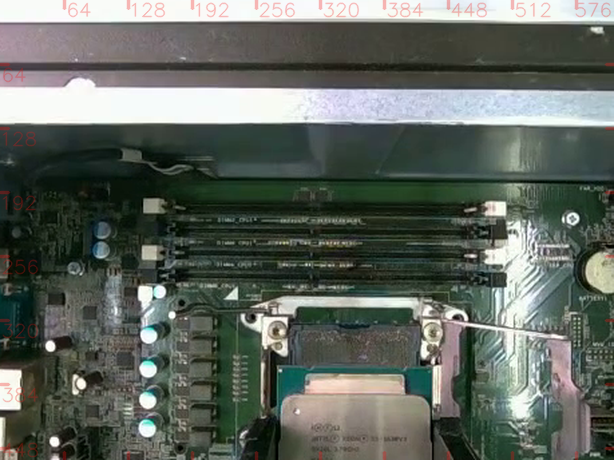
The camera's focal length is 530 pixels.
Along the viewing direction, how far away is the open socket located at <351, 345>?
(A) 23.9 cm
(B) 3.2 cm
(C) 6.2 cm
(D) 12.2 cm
A
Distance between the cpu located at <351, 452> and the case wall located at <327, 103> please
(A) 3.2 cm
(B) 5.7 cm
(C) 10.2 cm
C
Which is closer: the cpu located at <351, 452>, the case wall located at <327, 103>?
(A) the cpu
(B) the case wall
B
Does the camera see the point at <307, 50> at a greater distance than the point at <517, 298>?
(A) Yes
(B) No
B
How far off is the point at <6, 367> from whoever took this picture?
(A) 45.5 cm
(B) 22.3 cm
B
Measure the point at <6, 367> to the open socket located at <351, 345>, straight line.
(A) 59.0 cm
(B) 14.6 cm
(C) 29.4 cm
B
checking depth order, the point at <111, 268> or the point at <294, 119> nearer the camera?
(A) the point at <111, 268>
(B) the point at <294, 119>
B
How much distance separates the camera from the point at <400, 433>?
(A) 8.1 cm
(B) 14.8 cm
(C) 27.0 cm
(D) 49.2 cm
B
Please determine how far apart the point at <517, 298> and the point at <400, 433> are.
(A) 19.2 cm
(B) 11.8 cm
B
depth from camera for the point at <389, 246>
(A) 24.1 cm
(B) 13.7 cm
A
